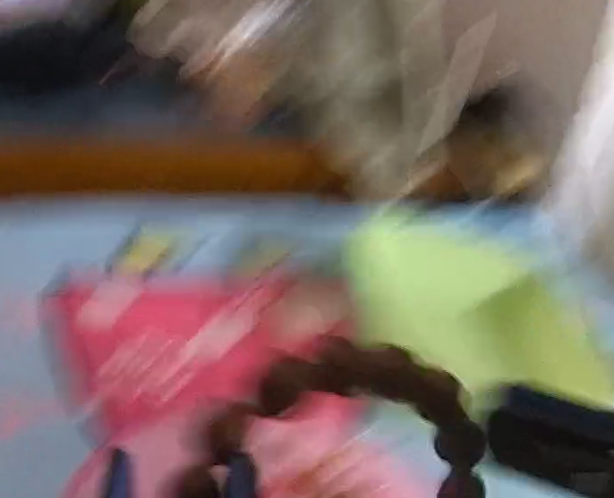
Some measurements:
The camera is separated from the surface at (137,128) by 48 centimetres.
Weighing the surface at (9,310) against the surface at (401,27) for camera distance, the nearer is the surface at (9,310).
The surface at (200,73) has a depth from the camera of 51 centimetres.
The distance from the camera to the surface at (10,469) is 20 centimetres.
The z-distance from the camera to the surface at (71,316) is 29 centimetres.
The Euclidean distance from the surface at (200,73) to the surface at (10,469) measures 41 centimetres.
